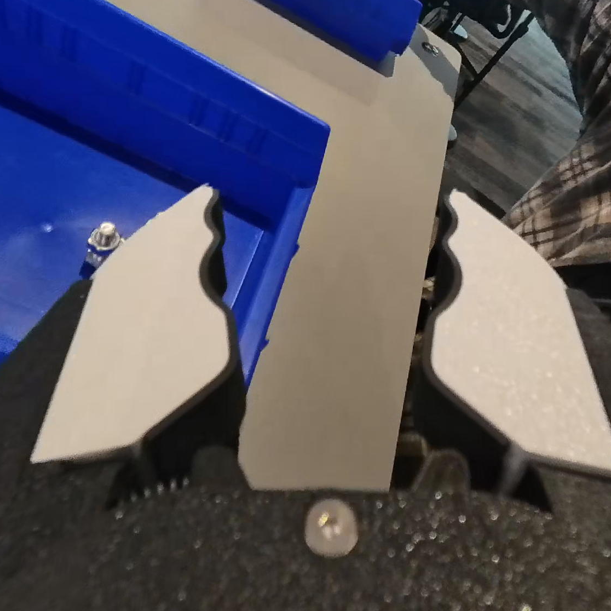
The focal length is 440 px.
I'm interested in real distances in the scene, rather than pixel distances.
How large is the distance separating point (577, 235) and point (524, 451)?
1.209 ft

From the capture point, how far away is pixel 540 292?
8.7 cm

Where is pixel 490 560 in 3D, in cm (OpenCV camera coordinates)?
(2.0, 2.6, 5.2)

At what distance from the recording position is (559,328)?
7.9 cm

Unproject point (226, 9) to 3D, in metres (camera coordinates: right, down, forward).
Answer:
(-0.096, -0.364, 0.489)

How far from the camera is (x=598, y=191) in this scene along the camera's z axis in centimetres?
36.4

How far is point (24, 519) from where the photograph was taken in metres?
0.061

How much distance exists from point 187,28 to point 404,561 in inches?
20.76

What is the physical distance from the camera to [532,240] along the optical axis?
0.405 metres

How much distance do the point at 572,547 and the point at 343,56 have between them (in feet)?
2.030

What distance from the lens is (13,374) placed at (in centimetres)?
7.7

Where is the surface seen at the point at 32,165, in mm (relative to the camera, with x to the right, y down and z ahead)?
(-188, -100, 307)

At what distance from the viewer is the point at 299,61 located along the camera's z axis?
1.646ft

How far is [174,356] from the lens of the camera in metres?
0.078

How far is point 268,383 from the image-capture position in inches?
12.21
